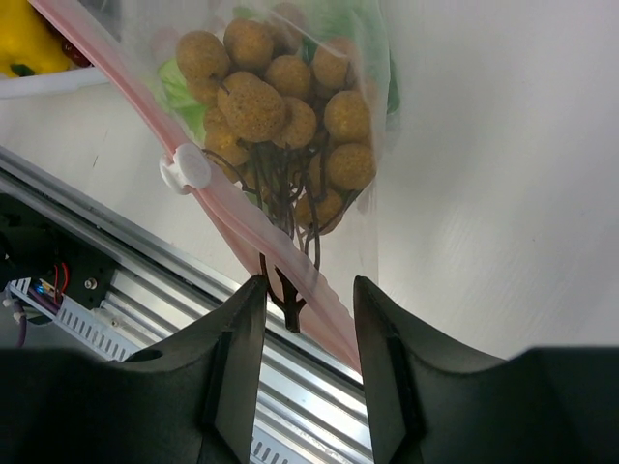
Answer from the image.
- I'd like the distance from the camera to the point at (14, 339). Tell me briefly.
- The range from the camera to the point at (14, 339) is 49.6 cm.
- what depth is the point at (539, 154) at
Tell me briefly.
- From the lens, the point at (539, 154) is about 32.3 cm away.
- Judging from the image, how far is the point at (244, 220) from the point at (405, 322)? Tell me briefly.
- Going straight from the point at (244, 220) to the point at (405, 322) covers 7.5 cm.
